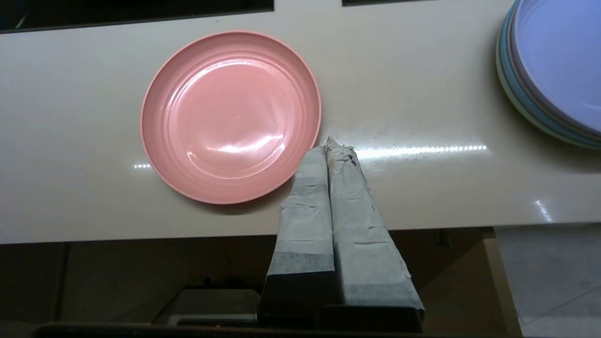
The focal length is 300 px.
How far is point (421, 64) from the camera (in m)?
0.34
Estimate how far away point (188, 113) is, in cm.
34.7
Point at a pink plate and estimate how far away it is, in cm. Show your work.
Pixel: (232, 104)
Endpoints: (178, 191), (281, 42)
Apparent size = sqrt((281 - 178)^2 + (191 - 42)^2) = 181 px
Physical size: about 19.5 cm
Depth = focal length * physical size / apparent size = 300 * 19.5 / 181 = 32.3 cm
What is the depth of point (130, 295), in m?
1.24
